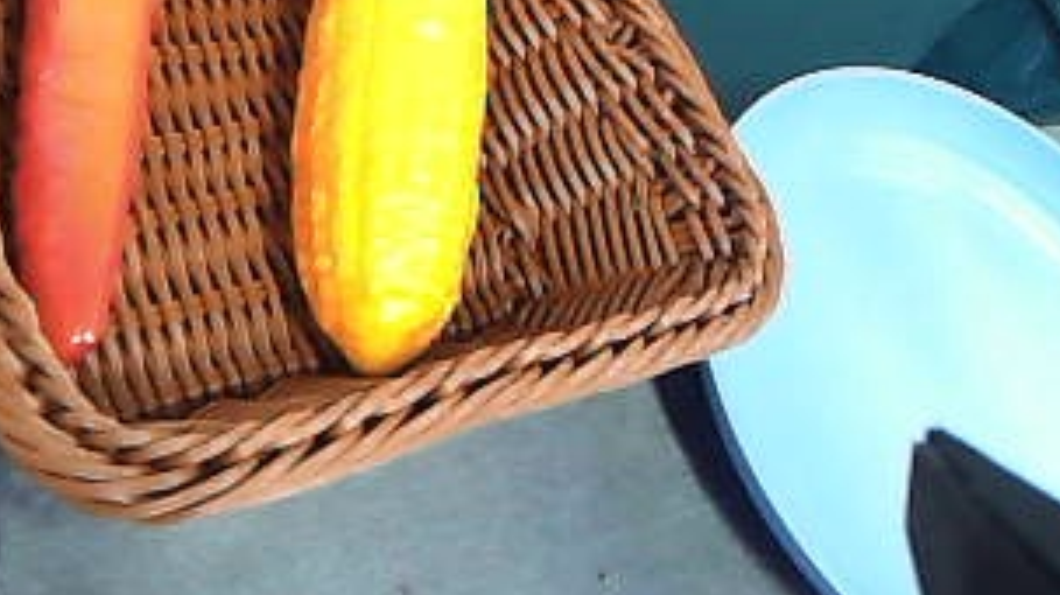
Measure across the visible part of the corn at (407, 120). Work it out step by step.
Actual size ≈ 4.5 cm
Edges: (297, 112), (485, 126)
Size in pixels = √((485 - 297)² + (126 - 112)²) = 189 px
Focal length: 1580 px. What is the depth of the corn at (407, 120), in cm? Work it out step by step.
Depth = focal length · actual size / size in pixels = 1580 · 4.5 / 189 = 37.6 cm
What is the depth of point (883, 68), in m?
0.50
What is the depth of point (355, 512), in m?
0.37
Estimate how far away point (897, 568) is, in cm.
42.1
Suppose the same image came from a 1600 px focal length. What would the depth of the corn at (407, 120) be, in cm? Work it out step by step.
Depth = focal length · actual size / size in pixels = 1600 · 4.5 / 189 = 38.1 cm
